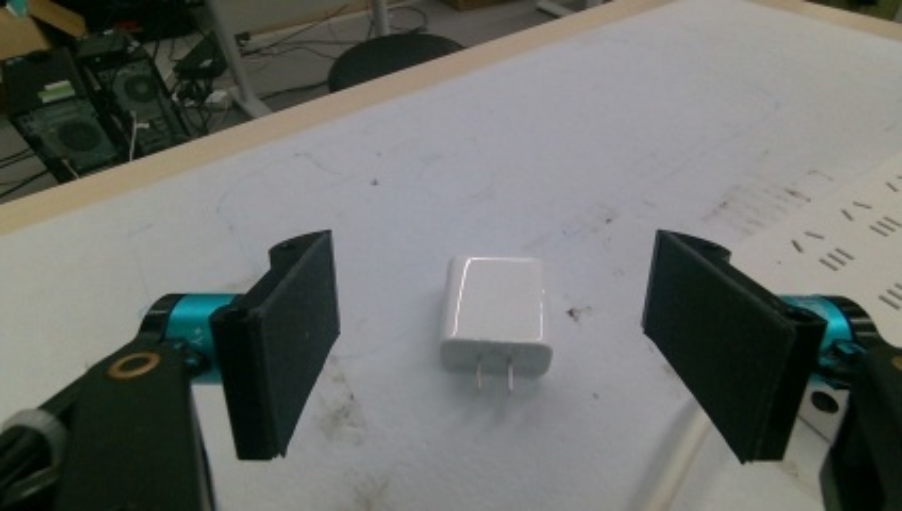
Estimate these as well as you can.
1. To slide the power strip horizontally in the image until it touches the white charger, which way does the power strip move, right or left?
Left.
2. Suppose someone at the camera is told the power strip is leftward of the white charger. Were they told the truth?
No.
